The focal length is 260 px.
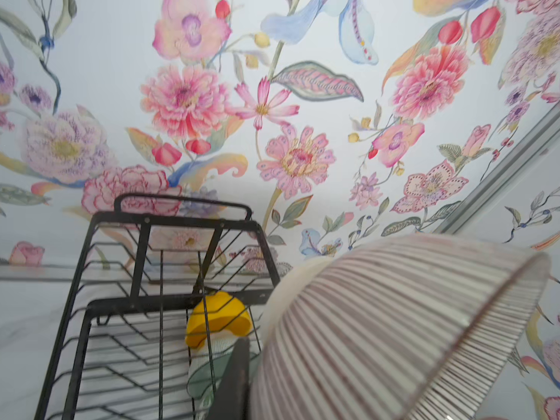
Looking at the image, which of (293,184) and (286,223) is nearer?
(293,184)

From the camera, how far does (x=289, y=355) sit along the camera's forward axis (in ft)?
0.21

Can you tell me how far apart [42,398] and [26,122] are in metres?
0.34

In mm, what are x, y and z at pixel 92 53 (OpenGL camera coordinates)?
(-231, 180, -302)

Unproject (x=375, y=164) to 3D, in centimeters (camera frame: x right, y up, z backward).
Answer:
(19.6, 8.8, -54.4)

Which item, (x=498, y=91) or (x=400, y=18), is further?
(x=498, y=91)

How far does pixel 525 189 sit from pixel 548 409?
410 millimetres

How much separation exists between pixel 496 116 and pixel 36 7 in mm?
749

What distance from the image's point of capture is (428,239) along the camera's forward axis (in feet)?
0.22

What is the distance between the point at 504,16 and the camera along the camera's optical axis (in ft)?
1.36

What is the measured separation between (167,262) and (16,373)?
0.27m

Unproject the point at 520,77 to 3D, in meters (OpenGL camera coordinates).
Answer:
(0.436, 0.225, -0.493)

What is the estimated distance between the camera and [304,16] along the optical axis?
345 millimetres

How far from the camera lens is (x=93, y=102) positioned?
334 mm

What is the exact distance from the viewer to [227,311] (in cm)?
40.5

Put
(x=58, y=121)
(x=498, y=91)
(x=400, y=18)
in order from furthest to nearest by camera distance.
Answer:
(x=498, y=91) → (x=400, y=18) → (x=58, y=121)

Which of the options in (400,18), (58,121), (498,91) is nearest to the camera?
(58,121)

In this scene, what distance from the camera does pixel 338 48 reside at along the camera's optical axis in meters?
0.38

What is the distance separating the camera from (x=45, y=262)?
1.509 feet

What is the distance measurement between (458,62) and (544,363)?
572mm

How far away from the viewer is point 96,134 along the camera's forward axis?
0.36 m

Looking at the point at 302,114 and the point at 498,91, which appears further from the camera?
the point at 498,91

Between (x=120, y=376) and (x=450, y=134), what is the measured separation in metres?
0.71
